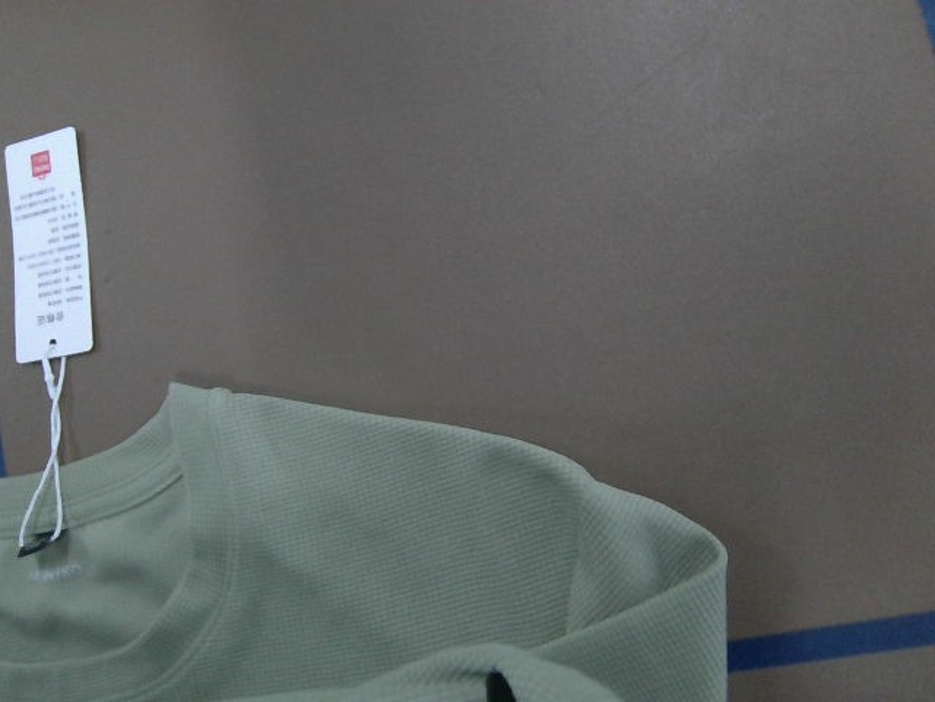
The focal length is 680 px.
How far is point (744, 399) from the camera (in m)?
0.224
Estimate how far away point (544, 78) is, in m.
0.248
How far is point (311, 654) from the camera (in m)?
0.251
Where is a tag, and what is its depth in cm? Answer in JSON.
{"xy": [44, 174], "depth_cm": 30.1}
